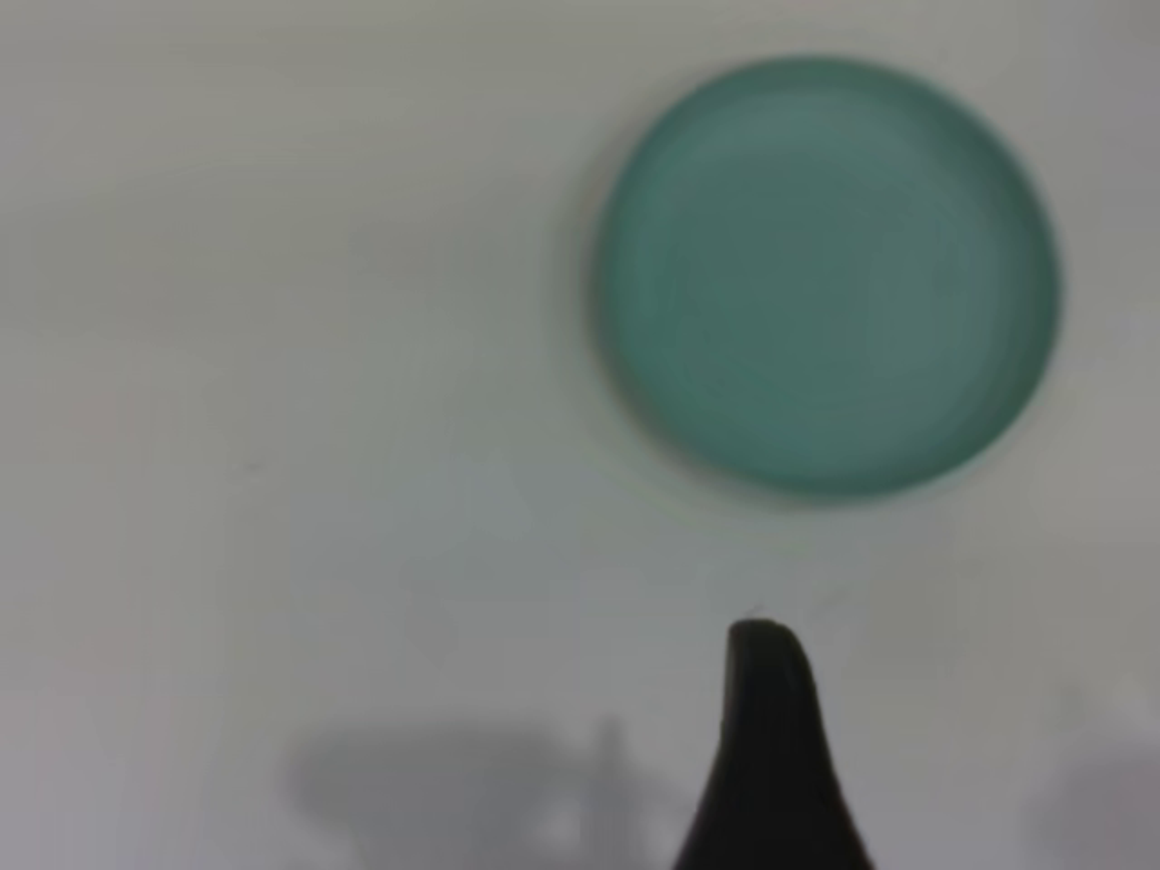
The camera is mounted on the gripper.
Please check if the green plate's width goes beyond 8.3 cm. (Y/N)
Y
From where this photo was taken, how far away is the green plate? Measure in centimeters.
It's 49.3 cm away.
